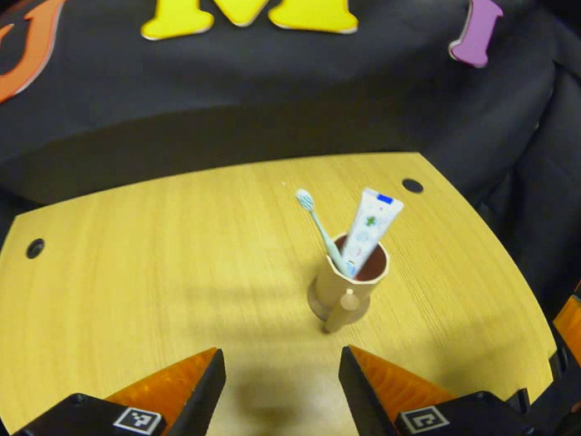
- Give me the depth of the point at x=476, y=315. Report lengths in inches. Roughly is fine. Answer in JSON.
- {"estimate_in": 11}
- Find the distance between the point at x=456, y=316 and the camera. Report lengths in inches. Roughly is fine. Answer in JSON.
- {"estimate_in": 11}
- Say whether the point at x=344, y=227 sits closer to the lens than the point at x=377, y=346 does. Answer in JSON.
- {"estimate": false}
